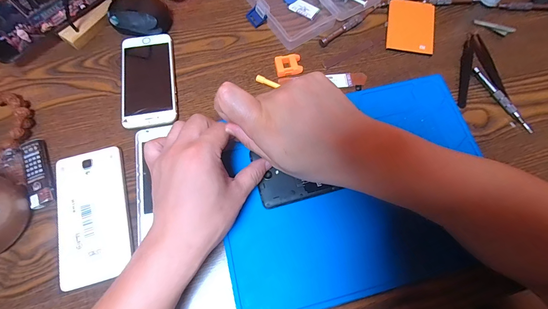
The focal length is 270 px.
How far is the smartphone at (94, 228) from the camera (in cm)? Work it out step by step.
Edges: (89, 152), (97, 282)
True span across the view ≈ 14.3 cm
Span in pixels = sqrt((97 - 89)^2 + (282 - 152)^2) = 130 px
Depth = focal length * true span / span in pixels = 270 * 14.3 / 130 = 29.7 cm
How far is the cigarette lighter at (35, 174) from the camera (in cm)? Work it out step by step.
Edges: (32, 139), (44, 207)
True span across the view ≈ 7.8 cm
Span in pixels = sqrt((44 - 32)^2 + (207 - 139)^2) = 69 px
Depth = focal length * true span / span in pixels = 270 * 7.8 / 69 = 30.5 cm
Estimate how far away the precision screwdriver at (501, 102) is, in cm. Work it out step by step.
Edges: (473, 68), (532, 133)
True span across the view ≈ 11.4 cm
Span in pixels = sqrt((532 - 473)^2 + (133 - 68)^2) = 88 px
Depth = focal length * true span / span in pixels = 270 * 11.4 / 88 = 35.0 cm
